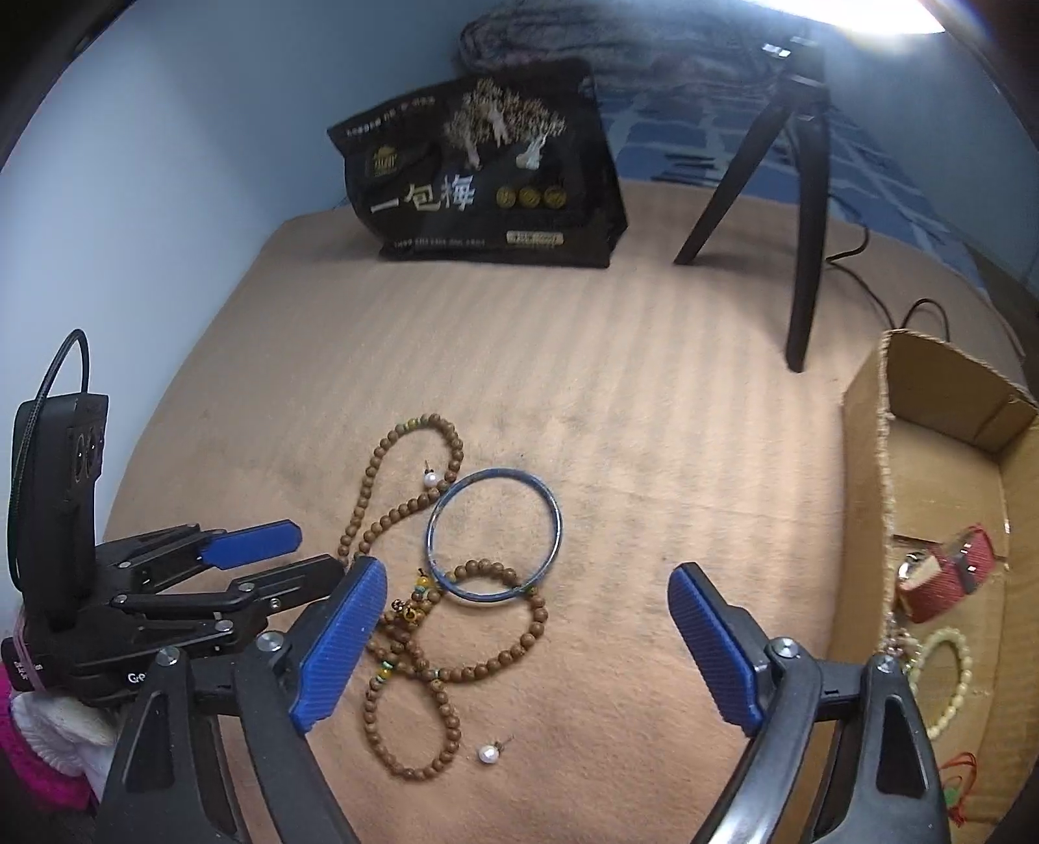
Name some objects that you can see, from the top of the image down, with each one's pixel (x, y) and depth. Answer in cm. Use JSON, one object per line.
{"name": "black snack bag", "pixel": [515, 165], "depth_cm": 23.6}
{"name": "brown wooden bead necklace", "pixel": [403, 655], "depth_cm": 17.3}
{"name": "pearl earring", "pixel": [490, 754], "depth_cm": 14.1}

